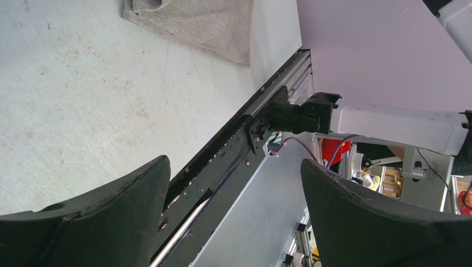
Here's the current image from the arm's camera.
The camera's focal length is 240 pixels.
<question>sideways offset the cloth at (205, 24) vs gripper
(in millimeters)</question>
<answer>left by 46</answer>
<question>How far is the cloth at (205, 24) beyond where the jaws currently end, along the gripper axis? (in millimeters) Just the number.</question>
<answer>282</answer>
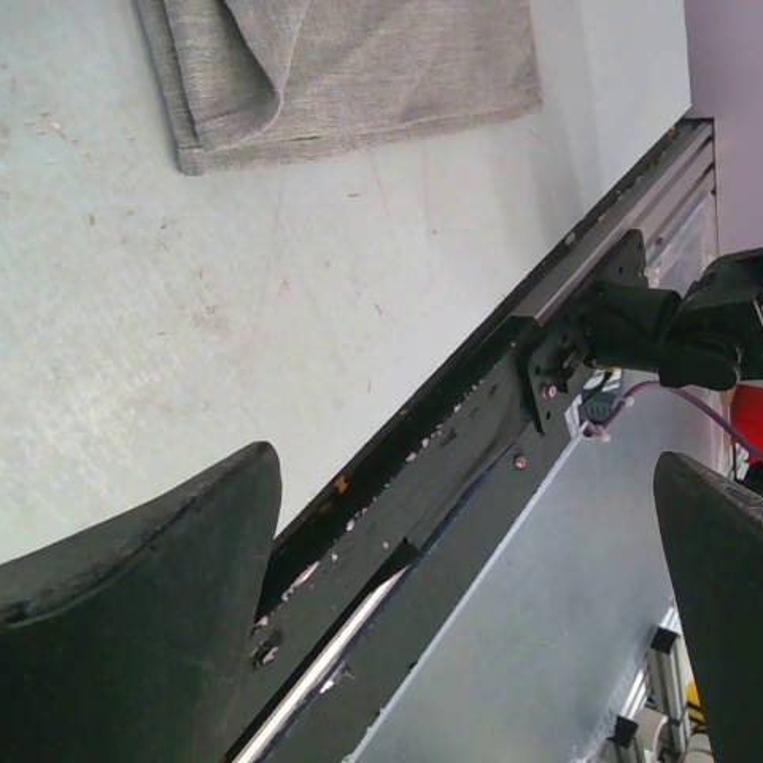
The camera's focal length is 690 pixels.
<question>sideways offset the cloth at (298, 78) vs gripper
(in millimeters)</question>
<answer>left by 71</answer>
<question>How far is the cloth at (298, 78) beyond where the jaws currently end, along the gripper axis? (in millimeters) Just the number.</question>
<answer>200</answer>
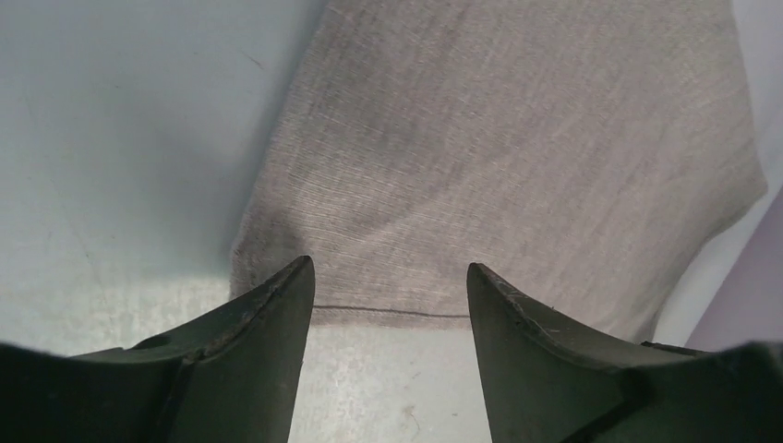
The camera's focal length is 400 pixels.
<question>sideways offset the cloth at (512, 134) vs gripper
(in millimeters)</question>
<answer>right by 60</answer>
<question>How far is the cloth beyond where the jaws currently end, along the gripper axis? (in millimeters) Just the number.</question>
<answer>74</answer>
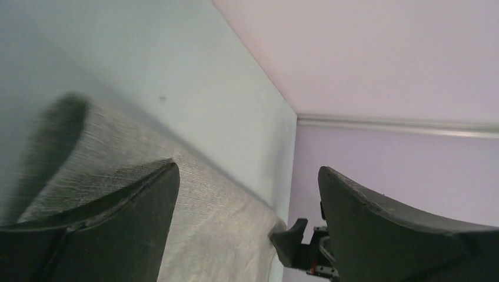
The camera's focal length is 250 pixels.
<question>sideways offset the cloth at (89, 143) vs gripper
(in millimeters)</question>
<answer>left by 64</answer>
